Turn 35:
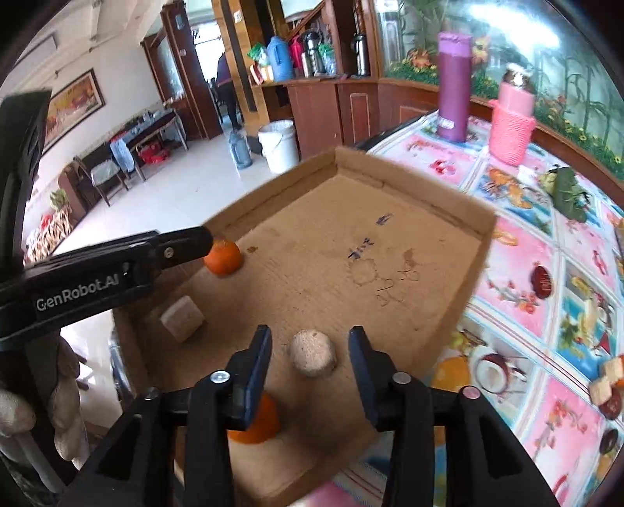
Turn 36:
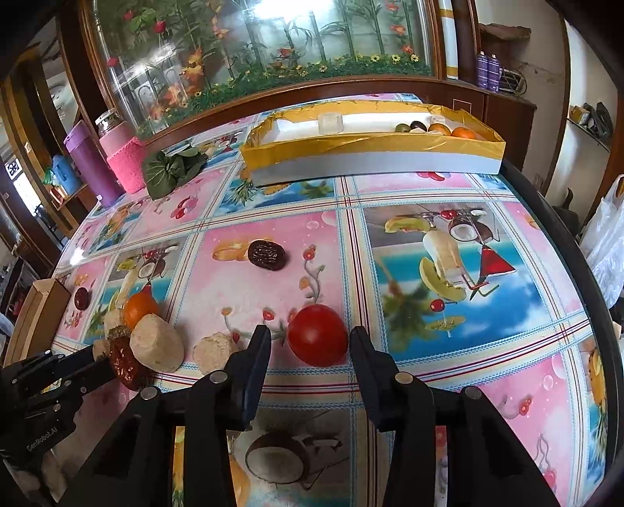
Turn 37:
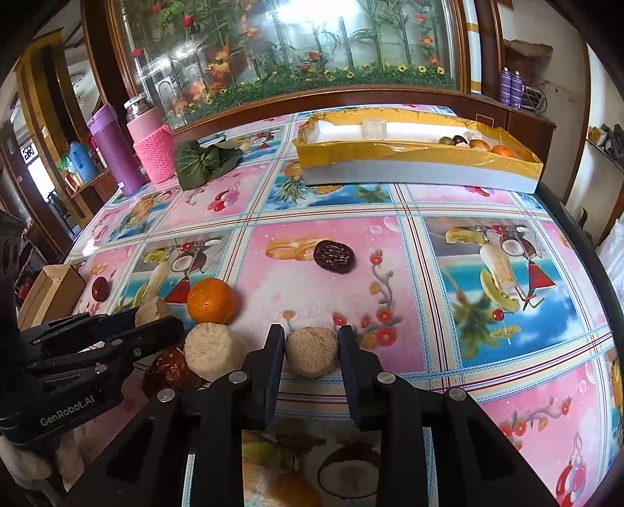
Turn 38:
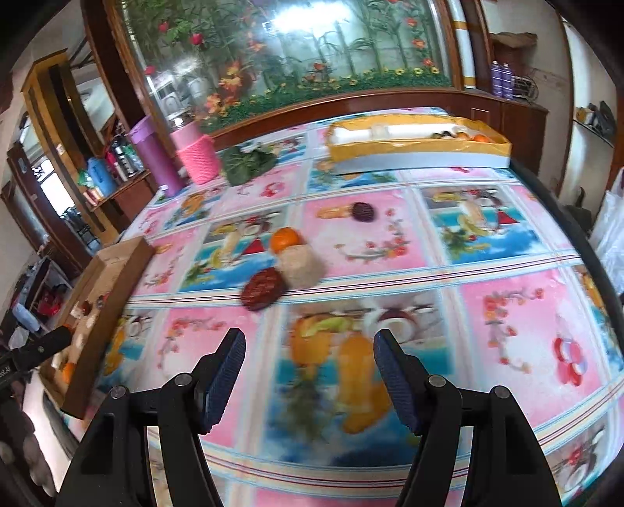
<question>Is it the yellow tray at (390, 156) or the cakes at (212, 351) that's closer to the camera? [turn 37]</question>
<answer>the cakes</answer>
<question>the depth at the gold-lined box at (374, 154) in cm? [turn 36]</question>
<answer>20 centimeters</answer>
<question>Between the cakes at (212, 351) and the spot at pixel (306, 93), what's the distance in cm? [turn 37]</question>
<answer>120 centimeters</answer>
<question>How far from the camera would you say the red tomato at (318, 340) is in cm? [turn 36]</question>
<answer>11 centimeters</answer>
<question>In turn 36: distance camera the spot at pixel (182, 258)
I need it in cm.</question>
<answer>20 centimeters</answer>
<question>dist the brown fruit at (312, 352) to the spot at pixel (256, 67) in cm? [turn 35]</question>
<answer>203 centimeters</answer>
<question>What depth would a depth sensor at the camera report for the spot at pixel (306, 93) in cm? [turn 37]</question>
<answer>92 centimeters</answer>
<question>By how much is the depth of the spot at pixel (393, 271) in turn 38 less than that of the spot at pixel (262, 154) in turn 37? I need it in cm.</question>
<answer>15 centimeters</answer>
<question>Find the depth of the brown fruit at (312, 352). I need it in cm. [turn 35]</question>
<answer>13 centimeters</answer>
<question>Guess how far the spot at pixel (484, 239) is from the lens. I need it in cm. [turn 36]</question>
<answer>15 centimeters</answer>
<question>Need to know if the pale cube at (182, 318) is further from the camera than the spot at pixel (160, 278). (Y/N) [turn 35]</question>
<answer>N</answer>
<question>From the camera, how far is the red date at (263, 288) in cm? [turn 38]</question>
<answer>19 centimeters</answer>
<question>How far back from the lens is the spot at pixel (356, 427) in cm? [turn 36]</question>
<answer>10 centimeters</answer>
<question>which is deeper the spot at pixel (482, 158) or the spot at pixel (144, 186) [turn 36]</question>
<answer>the spot at pixel (144, 186)</answer>
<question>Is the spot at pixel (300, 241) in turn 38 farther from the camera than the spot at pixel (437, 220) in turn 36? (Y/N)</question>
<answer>Y</answer>
